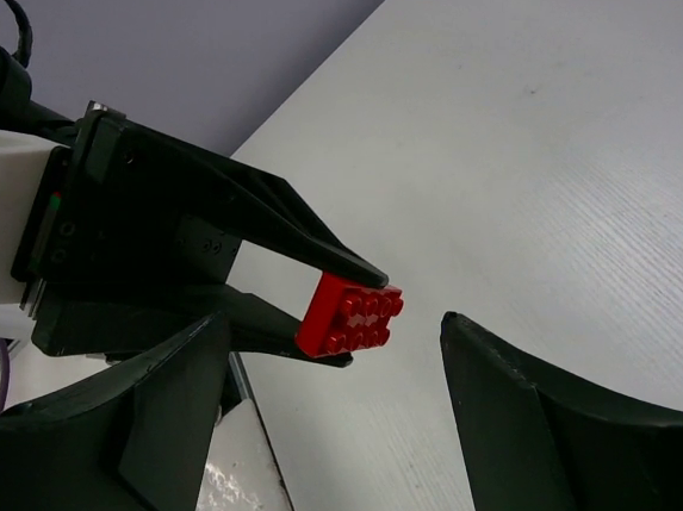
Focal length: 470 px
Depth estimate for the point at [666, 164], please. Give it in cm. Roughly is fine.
36
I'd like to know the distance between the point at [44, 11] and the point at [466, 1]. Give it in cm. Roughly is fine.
49
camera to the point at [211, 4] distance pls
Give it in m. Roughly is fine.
0.60
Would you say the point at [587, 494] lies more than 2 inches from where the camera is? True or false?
true
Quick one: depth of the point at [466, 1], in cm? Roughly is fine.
54
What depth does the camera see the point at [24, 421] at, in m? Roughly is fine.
0.06
